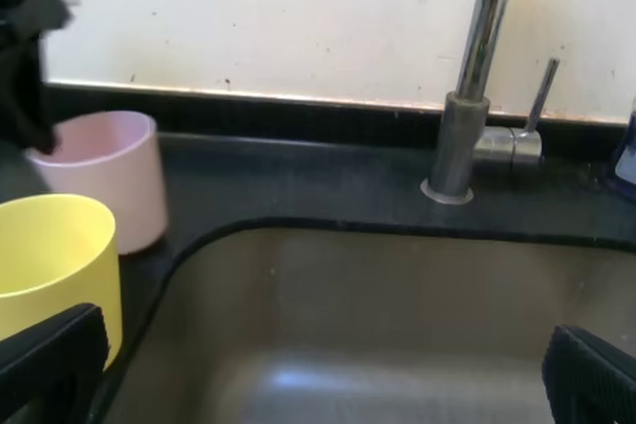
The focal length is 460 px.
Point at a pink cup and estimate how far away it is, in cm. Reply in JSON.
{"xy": [103, 162], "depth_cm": 27.1}
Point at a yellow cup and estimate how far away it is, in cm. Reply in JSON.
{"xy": [24, 261], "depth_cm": 24.4}
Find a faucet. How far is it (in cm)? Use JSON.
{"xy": [473, 142], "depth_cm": 38.9}
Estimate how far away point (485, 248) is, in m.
0.383
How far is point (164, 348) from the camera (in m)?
0.296
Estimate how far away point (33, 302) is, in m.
0.191
